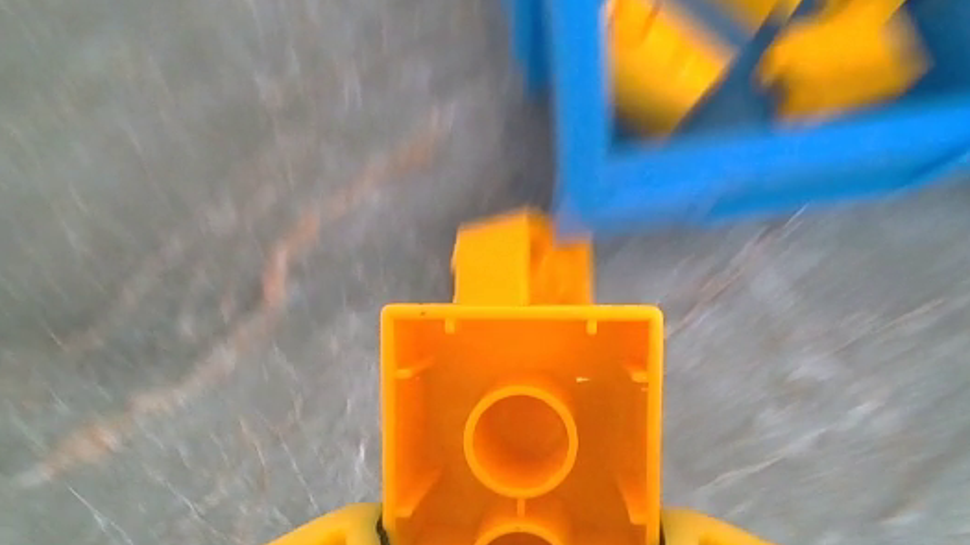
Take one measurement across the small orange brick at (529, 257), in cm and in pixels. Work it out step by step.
Physical span ≈ 4.3 cm
Opposite edges: (453, 257), (590, 257)
Span in the image = 590 − 453 = 137 px
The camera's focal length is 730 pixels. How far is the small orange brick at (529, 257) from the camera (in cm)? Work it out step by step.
Distance from the camera = focal length × physical span / span in the image = 730 × 4.3 / 137 = 22.9 cm
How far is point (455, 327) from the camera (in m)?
0.09
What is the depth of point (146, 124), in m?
0.25
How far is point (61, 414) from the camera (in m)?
0.23
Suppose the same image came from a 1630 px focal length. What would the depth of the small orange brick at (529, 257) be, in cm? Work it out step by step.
Distance from the camera = focal length × physical span / span in the image = 1630 × 4.3 / 137 = 51.2 cm
